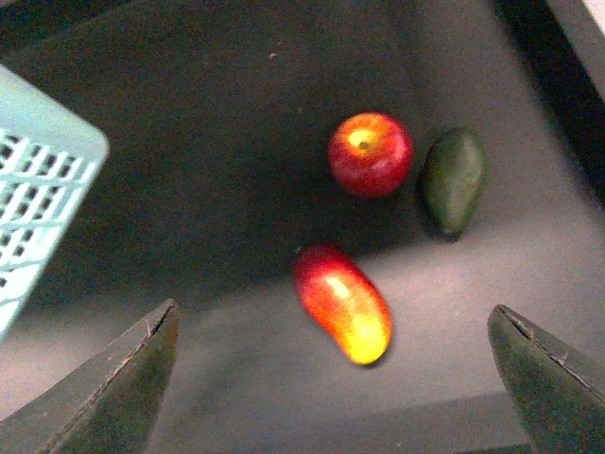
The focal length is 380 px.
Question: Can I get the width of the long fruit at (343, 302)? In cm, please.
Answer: 6.1 cm

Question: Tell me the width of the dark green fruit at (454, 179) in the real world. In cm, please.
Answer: 5.5 cm

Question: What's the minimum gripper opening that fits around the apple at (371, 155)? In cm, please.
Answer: 7.9 cm

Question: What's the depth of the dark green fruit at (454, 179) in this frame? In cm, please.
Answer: 33.7 cm

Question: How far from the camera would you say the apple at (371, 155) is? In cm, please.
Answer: 34.5 cm

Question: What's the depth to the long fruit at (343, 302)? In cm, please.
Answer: 33.3 cm

